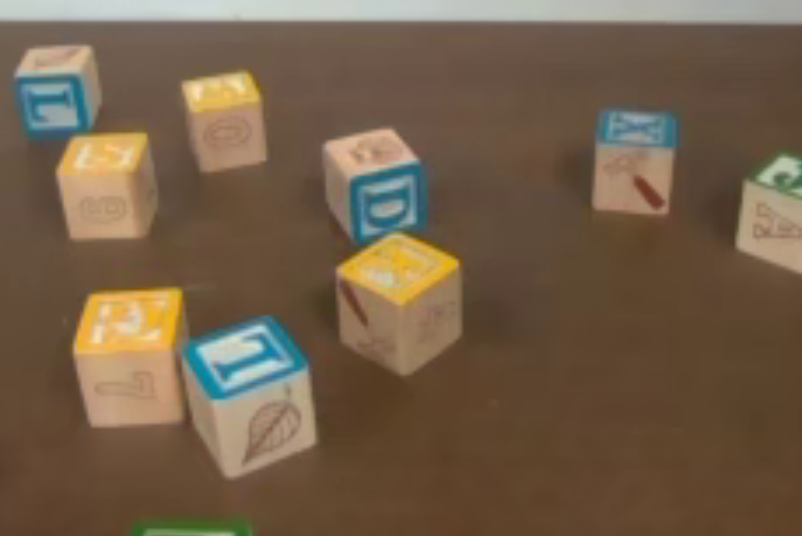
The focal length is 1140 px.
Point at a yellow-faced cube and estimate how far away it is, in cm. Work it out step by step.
Position in the image: (397, 285)
Endpoints: (399, 236), (399, 373)
Size in pixels = 373 − 236 = 137 px
Real size ≈ 4.5 cm
Depth = focal length × real size ÷ size in pixels = 1140 × 4.5 ÷ 137 = 37.4 cm
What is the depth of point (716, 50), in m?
0.594
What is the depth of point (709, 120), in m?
0.524
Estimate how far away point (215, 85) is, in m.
0.496
